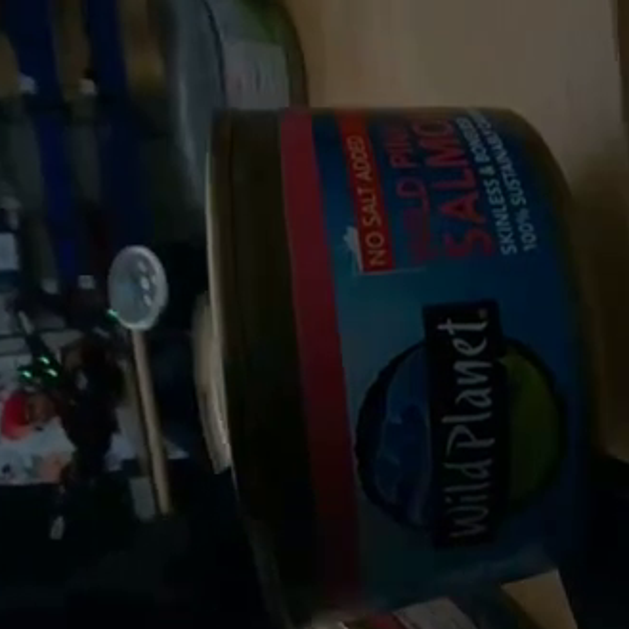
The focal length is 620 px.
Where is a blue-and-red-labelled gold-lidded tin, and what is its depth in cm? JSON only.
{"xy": [396, 335], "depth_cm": 7.8}
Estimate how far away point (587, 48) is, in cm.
11.9
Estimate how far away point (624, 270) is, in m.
0.122
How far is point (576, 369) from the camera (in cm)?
8.4
